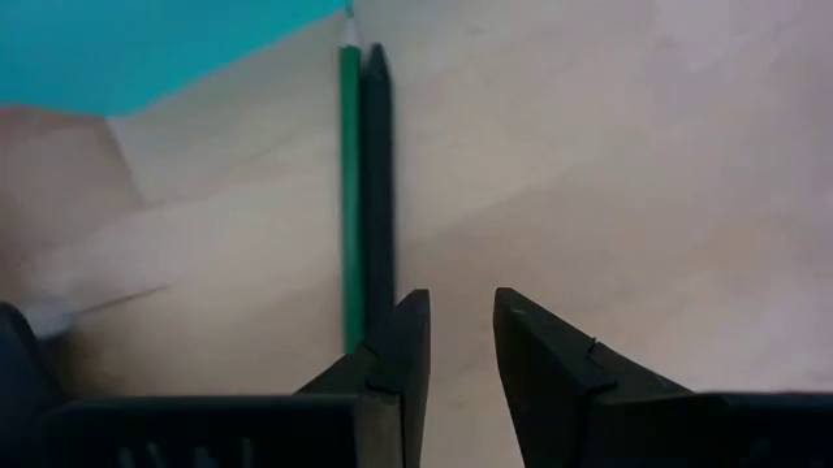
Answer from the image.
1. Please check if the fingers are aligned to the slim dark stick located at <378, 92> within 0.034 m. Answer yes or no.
no
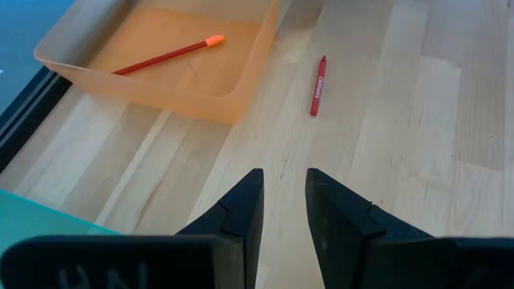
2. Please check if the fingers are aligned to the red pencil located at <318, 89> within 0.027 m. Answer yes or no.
no
